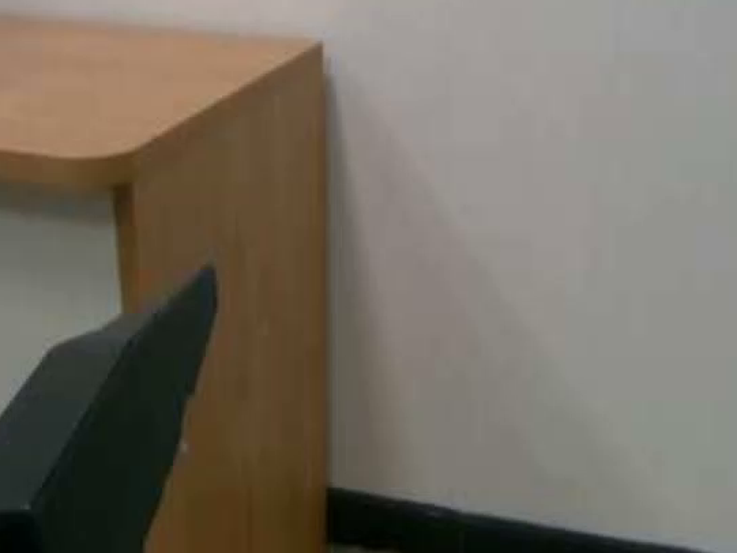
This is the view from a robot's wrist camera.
[INFO] shallower of the table at (26, 93) and the surface at (647, 82): The table at (26, 93).
[INFO] more distant of the surface at (616, 44) / the surface at (327, 316): The surface at (327, 316).
[INFO] more remote of the surface at (492, 298) and the surface at (233, 486): The surface at (492, 298).
[INFO] depth at the surface at (632, 330): 67.9 cm.
[INFO] direct distance the surface at (327, 316)–the table at (26, 93): 36.9 cm.
[INFO] range to the surface at (443, 169): 67.5 cm.
[INFO] measured distance the surface at (443, 169) to the surface at (616, 44): 19.3 cm.
